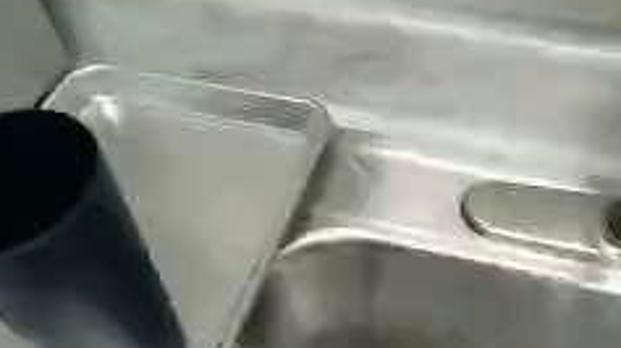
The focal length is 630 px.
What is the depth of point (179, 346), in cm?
40.0
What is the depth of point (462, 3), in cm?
46.4
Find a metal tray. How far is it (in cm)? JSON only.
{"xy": [210, 160], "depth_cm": 50.9}
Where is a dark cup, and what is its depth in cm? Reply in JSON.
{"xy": [14, 205], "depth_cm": 32.2}
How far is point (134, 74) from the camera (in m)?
0.536
